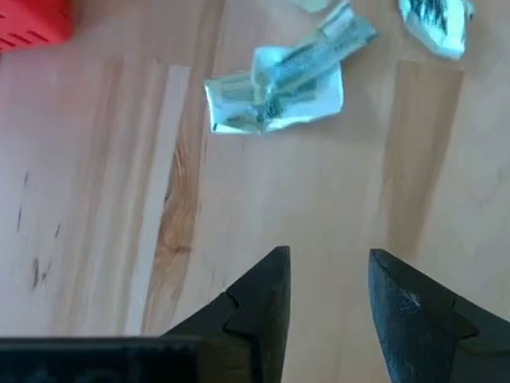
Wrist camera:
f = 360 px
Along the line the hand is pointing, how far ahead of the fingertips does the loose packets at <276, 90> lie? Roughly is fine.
~3 inches
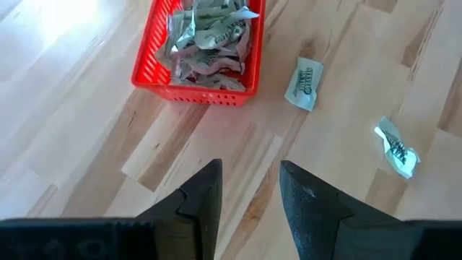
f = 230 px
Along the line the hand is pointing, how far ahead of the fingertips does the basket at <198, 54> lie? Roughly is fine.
~6 inches
